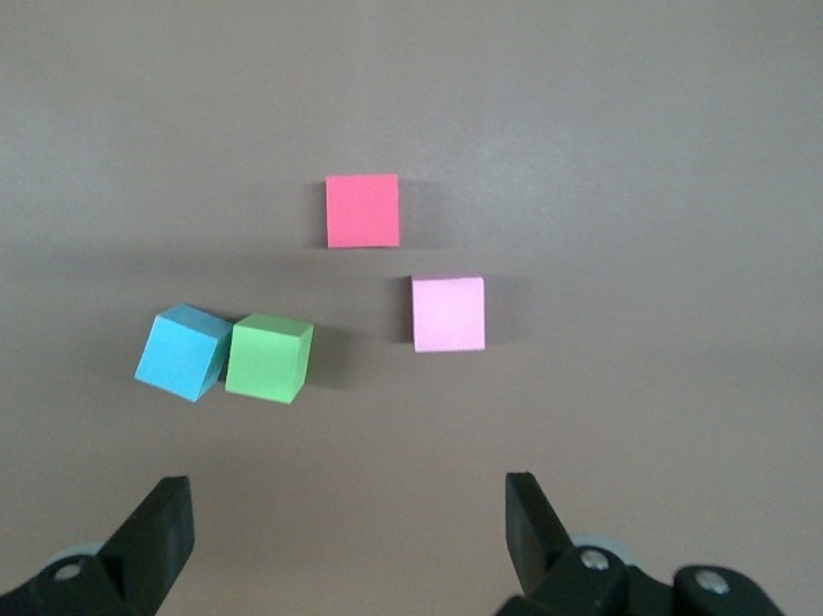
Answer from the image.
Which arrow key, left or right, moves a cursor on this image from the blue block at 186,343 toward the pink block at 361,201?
right
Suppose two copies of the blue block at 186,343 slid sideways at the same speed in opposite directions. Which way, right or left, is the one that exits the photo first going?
left
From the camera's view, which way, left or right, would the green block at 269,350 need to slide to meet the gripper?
right
